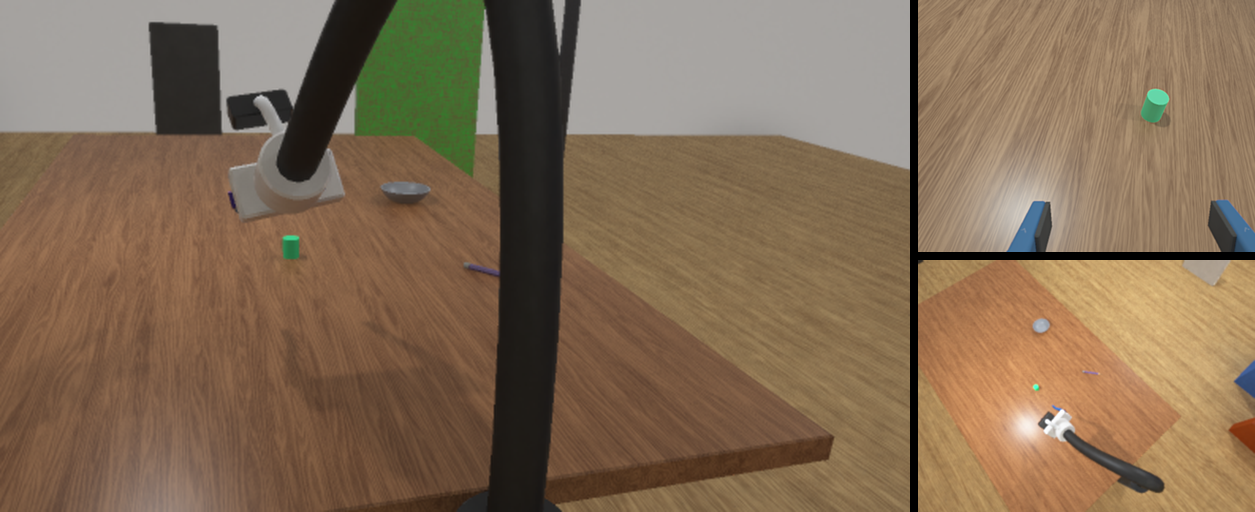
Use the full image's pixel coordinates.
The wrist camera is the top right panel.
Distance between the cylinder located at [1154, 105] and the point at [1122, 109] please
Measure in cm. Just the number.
4.2
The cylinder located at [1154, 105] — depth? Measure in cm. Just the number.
31.2
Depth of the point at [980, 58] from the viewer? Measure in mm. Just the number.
370
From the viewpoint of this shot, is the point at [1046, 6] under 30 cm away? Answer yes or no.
no
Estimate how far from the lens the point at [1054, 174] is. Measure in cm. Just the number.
27.8
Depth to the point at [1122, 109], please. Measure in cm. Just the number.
34.1
